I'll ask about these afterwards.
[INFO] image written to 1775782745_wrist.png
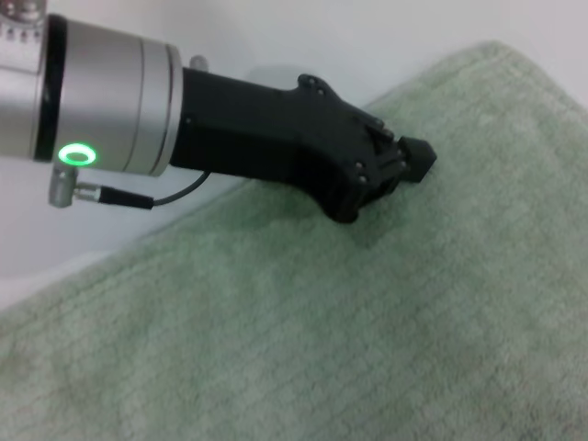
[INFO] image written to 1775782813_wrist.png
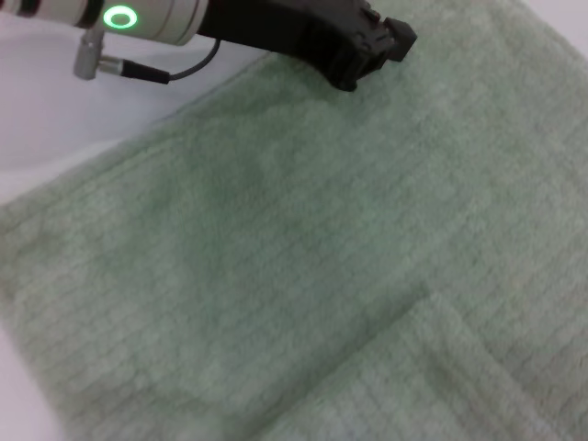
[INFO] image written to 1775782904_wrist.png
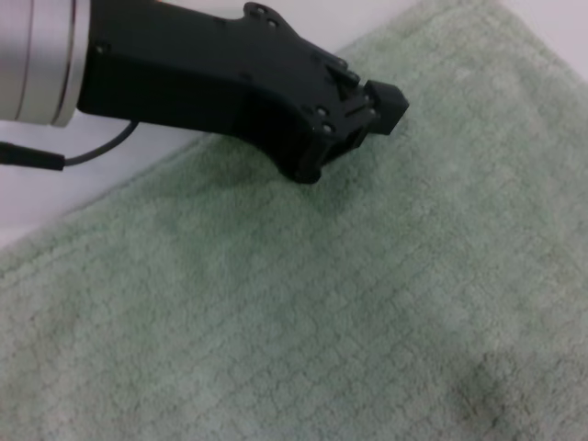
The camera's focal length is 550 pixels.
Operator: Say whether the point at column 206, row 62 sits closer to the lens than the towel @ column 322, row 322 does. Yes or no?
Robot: Yes
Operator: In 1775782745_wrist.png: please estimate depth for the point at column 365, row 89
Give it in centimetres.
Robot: Roughly 35.2 centimeters
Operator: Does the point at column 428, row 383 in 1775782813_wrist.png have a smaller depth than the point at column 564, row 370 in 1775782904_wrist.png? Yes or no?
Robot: No
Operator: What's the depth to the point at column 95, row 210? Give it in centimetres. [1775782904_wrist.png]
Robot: Roughly 25.1 centimeters
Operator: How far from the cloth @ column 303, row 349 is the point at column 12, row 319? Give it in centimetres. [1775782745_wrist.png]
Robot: Roughly 14.7 centimeters
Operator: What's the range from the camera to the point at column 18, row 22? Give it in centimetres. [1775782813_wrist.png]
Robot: Roughly 35.2 centimeters
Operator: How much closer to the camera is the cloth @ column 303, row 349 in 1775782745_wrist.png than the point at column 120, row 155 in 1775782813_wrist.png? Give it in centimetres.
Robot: 4.5 centimeters
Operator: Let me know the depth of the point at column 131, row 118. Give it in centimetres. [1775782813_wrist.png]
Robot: Roughly 33.2 centimeters
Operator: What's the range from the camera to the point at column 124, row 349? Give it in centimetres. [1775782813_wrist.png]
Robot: Roughly 27.8 centimeters
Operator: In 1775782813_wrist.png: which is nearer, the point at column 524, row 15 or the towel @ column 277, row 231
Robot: The towel @ column 277, row 231
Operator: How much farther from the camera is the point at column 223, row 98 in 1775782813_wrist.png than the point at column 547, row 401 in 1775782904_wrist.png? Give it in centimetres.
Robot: 11.4 centimeters
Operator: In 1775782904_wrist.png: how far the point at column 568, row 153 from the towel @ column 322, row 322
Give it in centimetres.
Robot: Roughly 14.9 centimeters
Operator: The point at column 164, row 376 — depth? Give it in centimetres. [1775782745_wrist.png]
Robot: Roughly 26.8 centimeters
